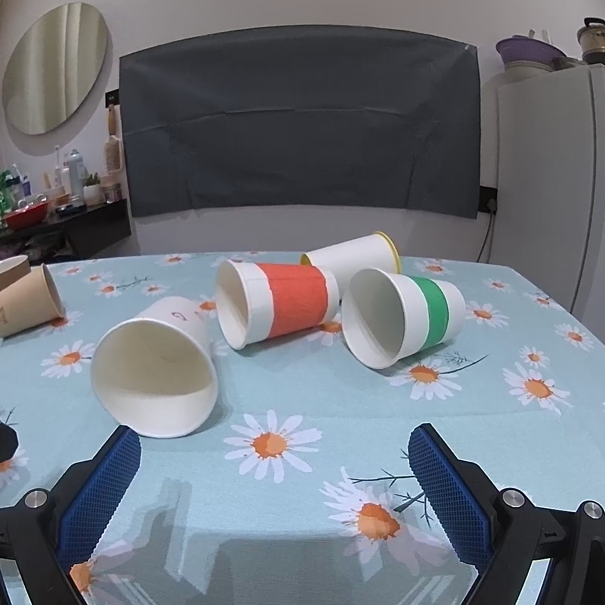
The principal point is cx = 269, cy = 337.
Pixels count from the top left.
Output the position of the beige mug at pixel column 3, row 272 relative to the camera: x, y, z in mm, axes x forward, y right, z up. (324, -342, 79)
